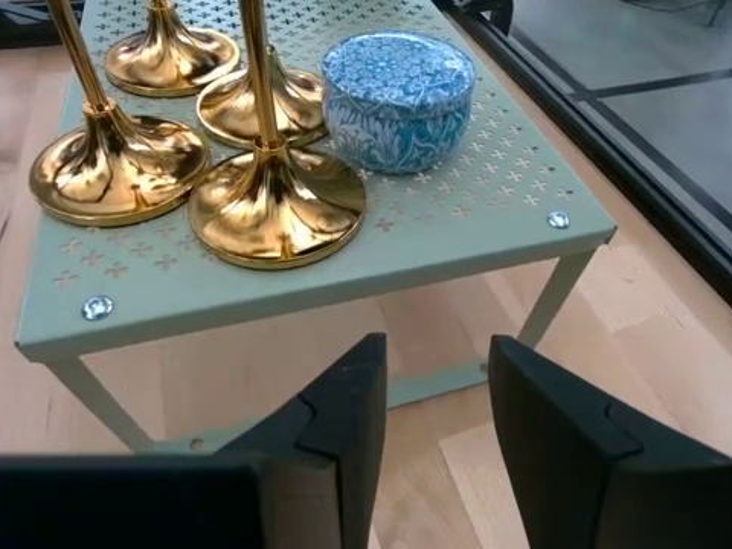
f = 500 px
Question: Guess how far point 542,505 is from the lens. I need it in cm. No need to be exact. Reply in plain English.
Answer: Close to 8 centimetres.

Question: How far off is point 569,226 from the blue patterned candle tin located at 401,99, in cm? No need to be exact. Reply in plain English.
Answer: About 8 centimetres.

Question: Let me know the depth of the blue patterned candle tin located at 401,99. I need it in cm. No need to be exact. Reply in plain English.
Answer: 18 centimetres or so.

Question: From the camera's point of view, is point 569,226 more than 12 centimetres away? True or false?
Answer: true

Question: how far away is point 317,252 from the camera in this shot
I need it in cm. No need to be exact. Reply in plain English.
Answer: Its depth is about 18 centimetres.

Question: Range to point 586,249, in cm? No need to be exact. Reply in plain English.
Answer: I'd say 20 centimetres.

